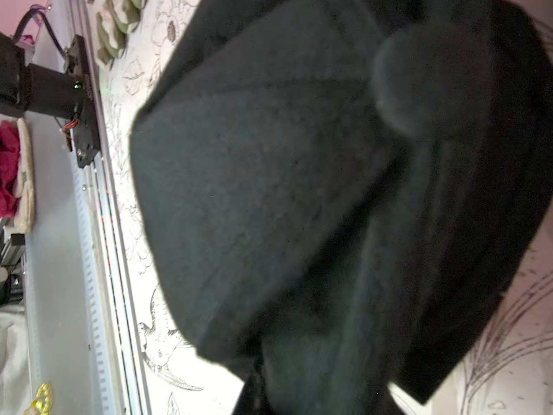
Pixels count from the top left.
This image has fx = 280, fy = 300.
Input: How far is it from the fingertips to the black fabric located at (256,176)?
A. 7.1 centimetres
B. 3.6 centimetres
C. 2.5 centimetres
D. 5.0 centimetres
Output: A
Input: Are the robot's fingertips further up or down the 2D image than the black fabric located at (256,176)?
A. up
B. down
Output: B
